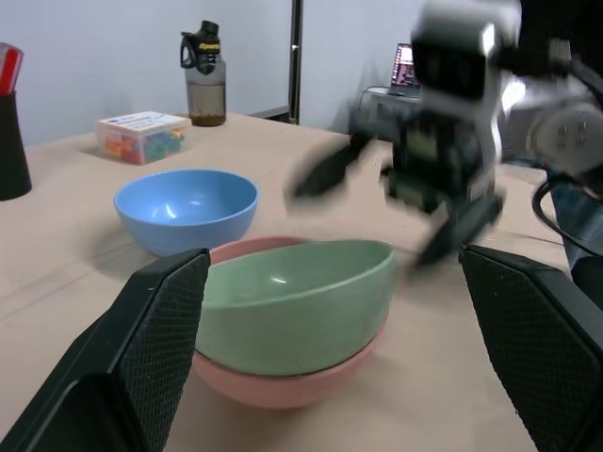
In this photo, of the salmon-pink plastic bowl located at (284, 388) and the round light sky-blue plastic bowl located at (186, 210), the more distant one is the round light sky-blue plastic bowl.
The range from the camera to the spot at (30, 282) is 33.2 cm.
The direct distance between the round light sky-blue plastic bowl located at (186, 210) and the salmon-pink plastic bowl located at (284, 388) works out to 29.4 cm.
